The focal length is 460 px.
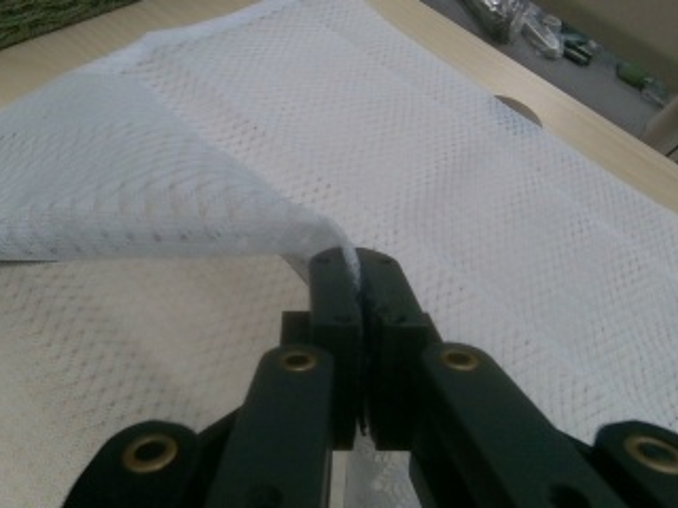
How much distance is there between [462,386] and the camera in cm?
6.7

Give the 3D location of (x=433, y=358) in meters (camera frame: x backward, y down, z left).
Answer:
(-0.073, 0.016, -0.015)

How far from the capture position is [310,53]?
341 mm

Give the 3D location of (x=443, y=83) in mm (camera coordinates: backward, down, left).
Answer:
(-367, -134, -81)

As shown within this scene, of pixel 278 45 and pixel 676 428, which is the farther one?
pixel 278 45

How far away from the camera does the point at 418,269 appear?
0.837 feet

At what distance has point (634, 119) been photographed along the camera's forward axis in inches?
80.17

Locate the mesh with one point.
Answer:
(179, 212)

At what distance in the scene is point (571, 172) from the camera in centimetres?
35.0

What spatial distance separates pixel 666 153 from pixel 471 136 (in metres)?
1.495

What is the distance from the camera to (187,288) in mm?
208

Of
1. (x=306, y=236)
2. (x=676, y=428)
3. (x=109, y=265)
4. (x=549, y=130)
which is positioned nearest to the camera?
(x=306, y=236)

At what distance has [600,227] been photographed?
1.064 feet

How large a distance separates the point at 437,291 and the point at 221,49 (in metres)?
0.220

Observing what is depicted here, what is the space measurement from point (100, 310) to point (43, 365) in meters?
0.030

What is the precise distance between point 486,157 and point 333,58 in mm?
134

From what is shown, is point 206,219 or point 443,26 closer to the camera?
point 206,219

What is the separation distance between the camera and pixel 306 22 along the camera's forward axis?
36.3 centimetres
